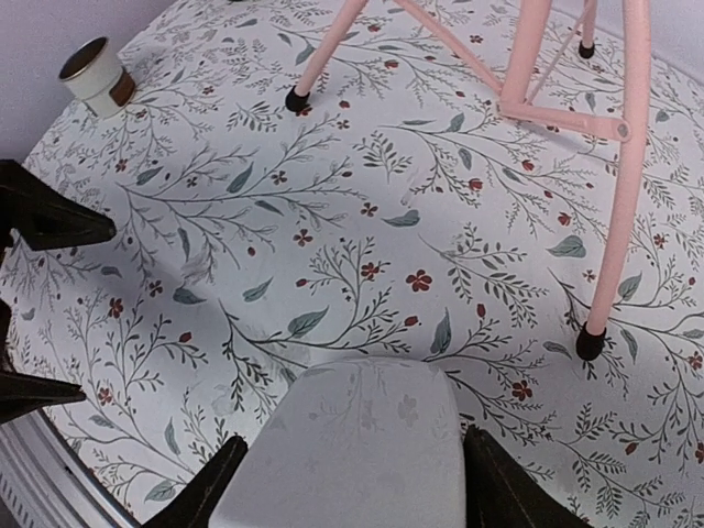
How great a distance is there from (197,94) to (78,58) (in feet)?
0.573

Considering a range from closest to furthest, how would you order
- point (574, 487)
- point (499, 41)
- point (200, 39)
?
point (574, 487)
point (499, 41)
point (200, 39)

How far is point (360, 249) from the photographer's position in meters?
0.275

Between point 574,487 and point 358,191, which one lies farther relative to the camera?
point 358,191

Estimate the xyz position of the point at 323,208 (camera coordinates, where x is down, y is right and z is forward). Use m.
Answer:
(-0.042, -0.023, 0.291)

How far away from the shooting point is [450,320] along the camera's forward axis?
9.74 inches

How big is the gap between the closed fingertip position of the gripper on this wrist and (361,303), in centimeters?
16.8

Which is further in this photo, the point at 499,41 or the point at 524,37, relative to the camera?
the point at 499,41

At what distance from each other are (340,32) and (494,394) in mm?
274

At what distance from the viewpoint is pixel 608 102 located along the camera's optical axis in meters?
0.305

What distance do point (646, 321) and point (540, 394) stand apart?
0.108 m

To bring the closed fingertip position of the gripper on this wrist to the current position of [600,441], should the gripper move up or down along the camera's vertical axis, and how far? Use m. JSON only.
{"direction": "down", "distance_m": 0.072}

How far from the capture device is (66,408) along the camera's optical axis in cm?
25.0

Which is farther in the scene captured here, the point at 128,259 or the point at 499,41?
the point at 499,41

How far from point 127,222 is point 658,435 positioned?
1.597ft

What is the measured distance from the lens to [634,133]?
0.132 meters

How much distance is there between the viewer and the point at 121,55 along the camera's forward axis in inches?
17.45

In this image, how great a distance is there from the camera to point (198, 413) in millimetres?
241

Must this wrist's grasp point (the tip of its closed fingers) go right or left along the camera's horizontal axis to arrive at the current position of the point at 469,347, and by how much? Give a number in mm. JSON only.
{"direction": "right", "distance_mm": 76}

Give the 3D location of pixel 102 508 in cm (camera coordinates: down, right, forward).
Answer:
(20.4, -20.7, 21.4)

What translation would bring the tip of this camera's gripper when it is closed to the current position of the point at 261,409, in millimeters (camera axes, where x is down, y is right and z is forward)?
(49, -64, 145)

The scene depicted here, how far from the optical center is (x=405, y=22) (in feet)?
1.233

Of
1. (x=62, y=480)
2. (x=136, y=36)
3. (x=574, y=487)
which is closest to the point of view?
(x=574, y=487)

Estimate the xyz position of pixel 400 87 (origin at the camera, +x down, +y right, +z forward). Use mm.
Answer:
(-168, 46, 334)

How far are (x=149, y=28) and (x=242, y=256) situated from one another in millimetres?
483

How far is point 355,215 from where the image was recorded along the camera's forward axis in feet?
0.938

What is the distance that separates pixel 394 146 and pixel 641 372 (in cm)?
27.0
